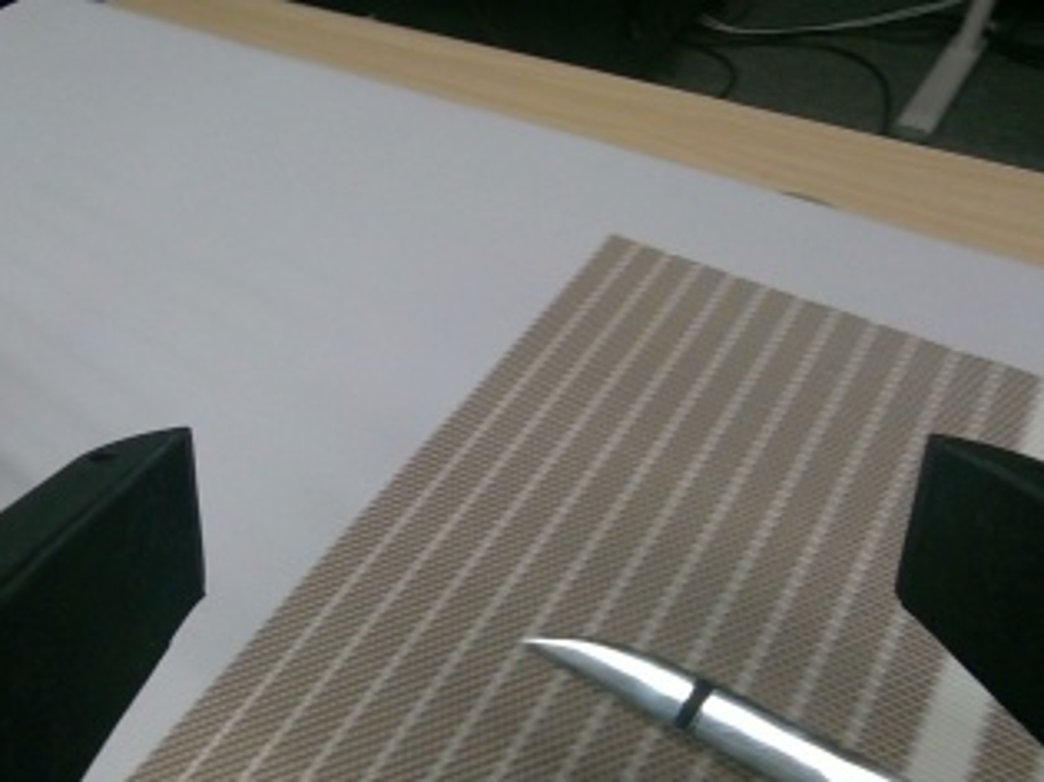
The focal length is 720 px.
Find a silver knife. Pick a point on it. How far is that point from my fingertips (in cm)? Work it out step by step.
Where the fingertips would meet: pixel (533, 439), depth: about 11.2 cm
Silver knife: pixel (664, 690), depth: about 17.7 cm
Forward = object depth - fingertip depth = 17.7 - 11.2 = 6.5 cm
Right of the fingertips: about 3.8 cm
Down from the fingertips: about 6.6 cm
Total distance = sqrt(forward^2 + right^2 + down^2) = sqrt(6.5^2 + 3.8^2 + 6.6^2) = 10.0 cm
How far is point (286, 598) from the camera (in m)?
0.205
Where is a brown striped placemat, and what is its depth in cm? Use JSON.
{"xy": [651, 502], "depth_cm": 21.2}
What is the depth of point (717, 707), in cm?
17.2
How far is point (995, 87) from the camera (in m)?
1.519
